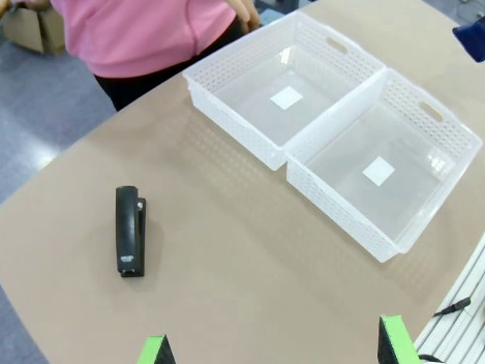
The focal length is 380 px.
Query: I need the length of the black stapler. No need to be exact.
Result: 119 mm
